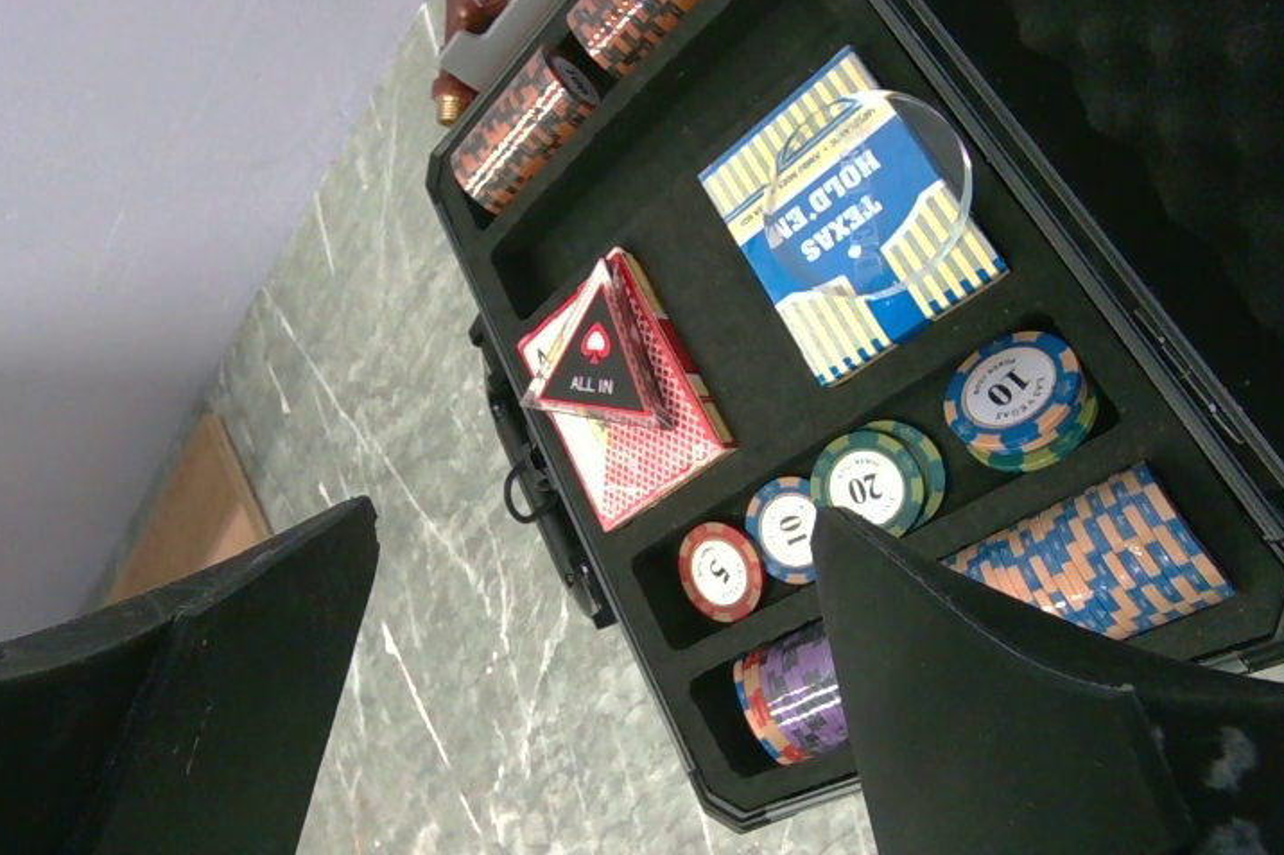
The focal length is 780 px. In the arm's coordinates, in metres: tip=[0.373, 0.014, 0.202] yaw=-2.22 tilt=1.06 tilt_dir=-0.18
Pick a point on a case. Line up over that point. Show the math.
Case: pixel (1225, 411)
Going straight down, the gripper lands at: (881, 483)
Gap right in the picture: about 0.095 m
Gap up in the picture: about 0.022 m
Picture right, in the arm's axes = (cos(yaw), sin(yaw)) = (cos(-2.22), sin(-2.22)) = (-0.605, -0.797)
Picture up, in the arm's axes = (-sin(yaw), cos(yaw)) = (0.797, -0.605)
Move = gap right * picture right + gap up * picture up = 0.095 * (-0.605, -0.797) + 0.022 * (0.797, -0.605) = (-0.040, -0.089) m
New position = tip + move = (0.373, 0.014) + (-0.040, -0.089) = (0.333, -0.075) m
Length of the move = sqrt((-0.040)^2 + (-0.089)^2) = 0.098 m
Already lined up (within 0.02 m)? 0.098 >= 0.02, so no
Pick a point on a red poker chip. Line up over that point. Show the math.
Red poker chip: pixel (720, 563)
Going straight down, the gripper lands at: (881, 483)
Gap right in the picture: about -0.065 m
Gap up in the picture: about -0.034 m
Picture right, in the arm's axes = (cos(yaw), sin(yaw)) = (cos(-2.22), sin(-2.22)) = (-0.605, -0.797)
Picture up, in the arm's axes = (-sin(yaw), cos(yaw)) = (0.797, -0.605)
Move = gap right * picture right + gap up * picture up = -0.065 * (-0.605, -0.797) + (-0.034) * (0.797, -0.605) = (0.012, 0.072) m
New position = tip + move = (0.373, 0.014) + (0.012, 0.072) = (0.385, 0.086) m
Length of the move = sqrt(0.012^2 + 0.072^2) = 0.073 m
Already lined up (within 0.02 m)? 0.073 >= 0.02, so no
